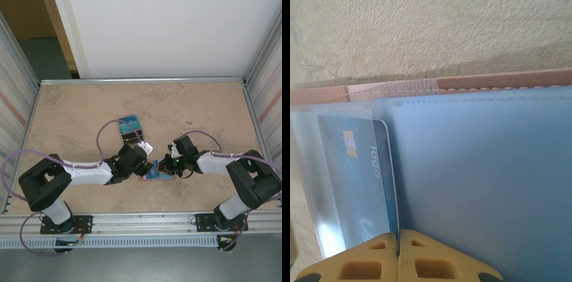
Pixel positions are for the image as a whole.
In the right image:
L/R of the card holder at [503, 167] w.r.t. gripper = right
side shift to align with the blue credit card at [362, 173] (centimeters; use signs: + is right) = -1.5
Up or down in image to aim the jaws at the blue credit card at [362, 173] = up
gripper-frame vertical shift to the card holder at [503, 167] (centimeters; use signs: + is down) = -4.3
